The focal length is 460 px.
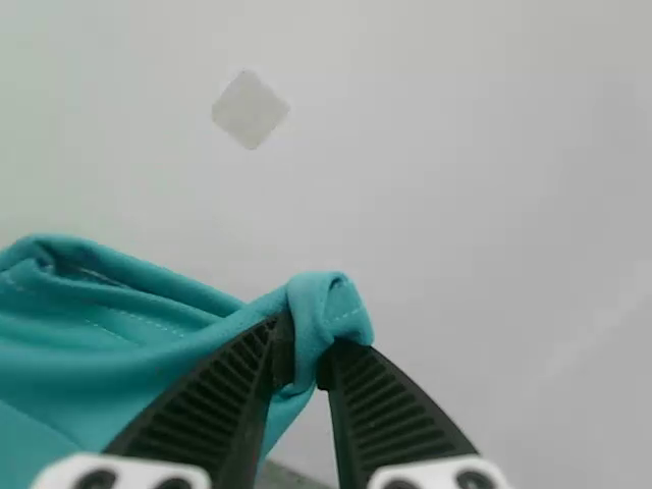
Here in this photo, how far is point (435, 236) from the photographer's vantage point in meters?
0.532

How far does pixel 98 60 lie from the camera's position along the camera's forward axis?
443 mm

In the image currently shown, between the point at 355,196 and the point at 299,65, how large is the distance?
146mm

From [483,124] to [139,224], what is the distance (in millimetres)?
386

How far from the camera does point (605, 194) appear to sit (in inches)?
21.30

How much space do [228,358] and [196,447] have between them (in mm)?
27

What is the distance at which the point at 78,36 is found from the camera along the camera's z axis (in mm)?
436

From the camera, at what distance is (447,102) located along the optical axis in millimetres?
492

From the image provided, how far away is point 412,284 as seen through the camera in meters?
0.546

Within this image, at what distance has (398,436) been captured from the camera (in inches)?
3.41

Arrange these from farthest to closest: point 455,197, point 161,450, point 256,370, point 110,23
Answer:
point 455,197
point 110,23
point 256,370
point 161,450

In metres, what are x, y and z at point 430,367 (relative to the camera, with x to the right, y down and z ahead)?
(0.119, 0.154, 0.581)

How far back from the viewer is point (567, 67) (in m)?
0.496

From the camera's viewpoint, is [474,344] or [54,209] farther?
[474,344]

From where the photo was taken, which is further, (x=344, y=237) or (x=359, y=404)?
(x=344, y=237)

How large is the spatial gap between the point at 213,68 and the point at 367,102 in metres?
0.158

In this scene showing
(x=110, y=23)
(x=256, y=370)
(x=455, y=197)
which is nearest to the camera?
(x=256, y=370)

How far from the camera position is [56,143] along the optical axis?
45.6cm

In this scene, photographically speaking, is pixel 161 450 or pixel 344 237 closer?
pixel 161 450

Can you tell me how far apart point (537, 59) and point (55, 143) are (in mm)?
502

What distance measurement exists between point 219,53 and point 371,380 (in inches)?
16.97

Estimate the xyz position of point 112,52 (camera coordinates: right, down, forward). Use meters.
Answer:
(-0.215, -0.186, 0.443)

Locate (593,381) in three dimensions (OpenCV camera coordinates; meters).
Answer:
(0.345, 0.182, 0.618)
